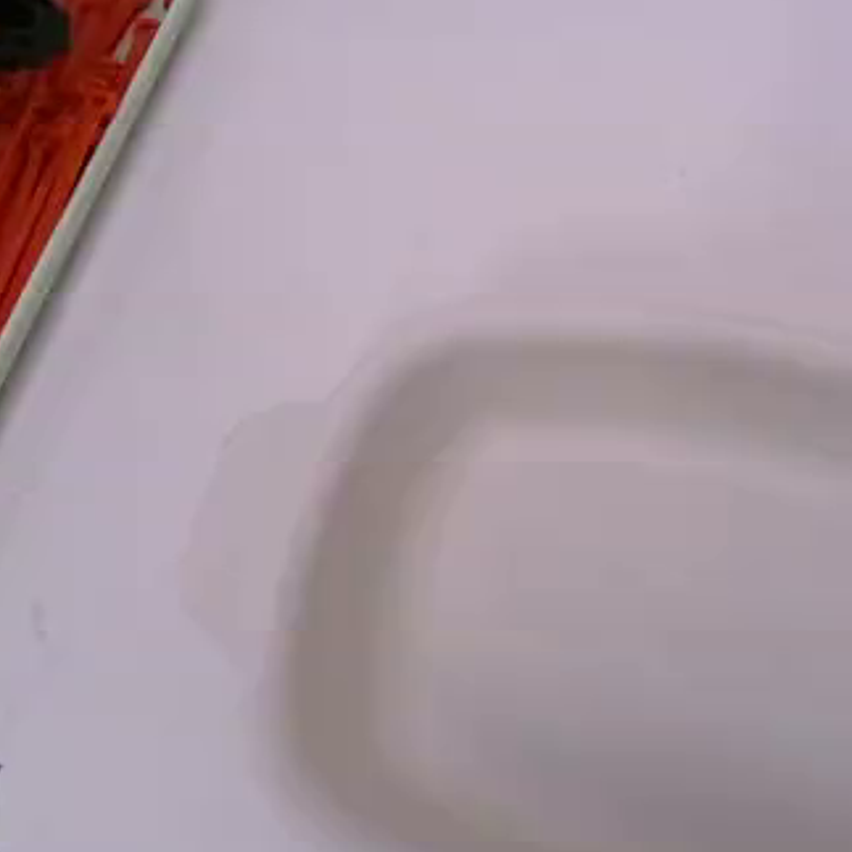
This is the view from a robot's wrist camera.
lateral gap from the jaws to the tray at [27, 338] - 14.5 cm left
the white bowl at [687, 592] left-right relation to gripper - Right
the white bowl at [687, 592] along-axis distance ahead of gripper - 14.5 cm
